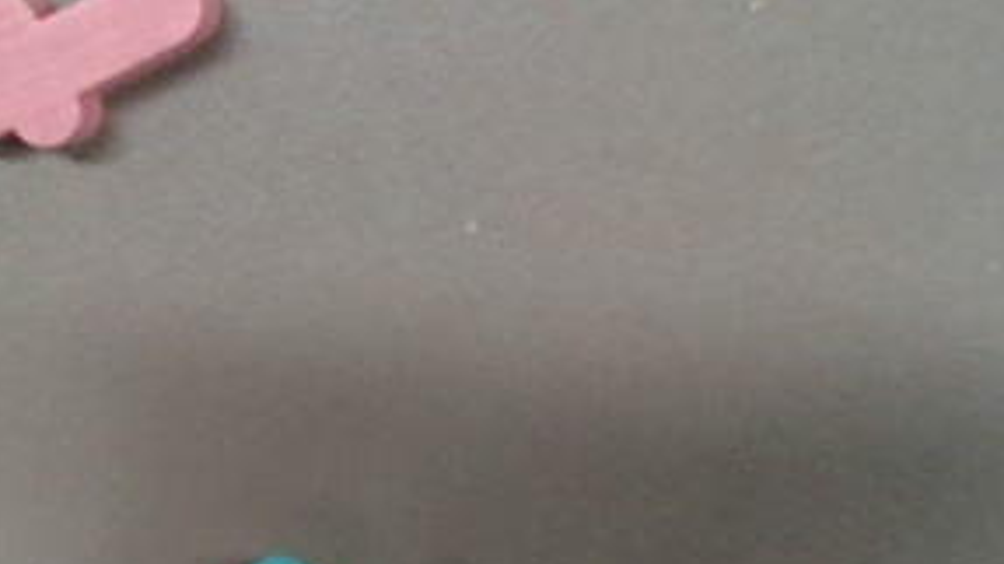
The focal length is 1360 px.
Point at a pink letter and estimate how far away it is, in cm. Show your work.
Position in the image: (54, 54)
Endpoints: (51, 10), (70, 145)
Apparent size = sqrt((70 - 51)**2 + (145 - 10)**2) = 136 px
Physical size ~ 1.4 cm
Distance from the camera = focal length * physical size / apparent size = 1360 * 1.4 / 136 = 14.0 cm
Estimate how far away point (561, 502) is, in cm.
15.0
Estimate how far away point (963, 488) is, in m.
0.146
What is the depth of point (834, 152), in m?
0.142
